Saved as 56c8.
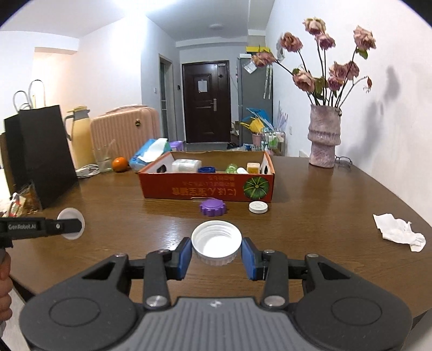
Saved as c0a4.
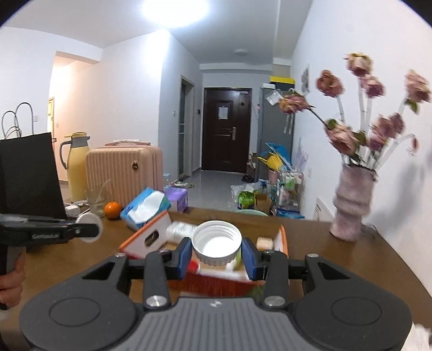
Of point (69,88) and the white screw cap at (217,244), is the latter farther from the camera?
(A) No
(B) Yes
A
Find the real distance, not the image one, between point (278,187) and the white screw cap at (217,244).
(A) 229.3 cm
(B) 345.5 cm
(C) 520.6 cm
A
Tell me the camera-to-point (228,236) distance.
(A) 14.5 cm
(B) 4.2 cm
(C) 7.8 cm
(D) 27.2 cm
A
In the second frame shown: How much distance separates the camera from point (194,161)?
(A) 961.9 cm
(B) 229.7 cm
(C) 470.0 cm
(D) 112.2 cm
C
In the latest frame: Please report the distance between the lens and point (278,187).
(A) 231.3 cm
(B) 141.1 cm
A
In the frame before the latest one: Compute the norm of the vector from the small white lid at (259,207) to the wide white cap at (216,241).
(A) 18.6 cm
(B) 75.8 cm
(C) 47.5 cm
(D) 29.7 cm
D
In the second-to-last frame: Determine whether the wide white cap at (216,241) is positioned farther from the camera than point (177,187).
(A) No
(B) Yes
A
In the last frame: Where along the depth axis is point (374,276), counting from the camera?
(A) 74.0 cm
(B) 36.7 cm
B
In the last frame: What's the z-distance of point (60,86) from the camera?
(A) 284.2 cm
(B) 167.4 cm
A
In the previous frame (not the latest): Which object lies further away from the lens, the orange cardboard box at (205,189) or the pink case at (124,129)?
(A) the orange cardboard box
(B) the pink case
B
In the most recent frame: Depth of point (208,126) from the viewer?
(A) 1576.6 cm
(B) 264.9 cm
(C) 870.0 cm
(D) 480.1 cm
D
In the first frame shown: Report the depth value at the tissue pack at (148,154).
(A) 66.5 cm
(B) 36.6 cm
A
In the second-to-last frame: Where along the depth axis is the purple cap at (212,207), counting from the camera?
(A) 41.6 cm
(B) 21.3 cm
A
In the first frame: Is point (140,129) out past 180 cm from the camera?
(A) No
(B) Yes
A
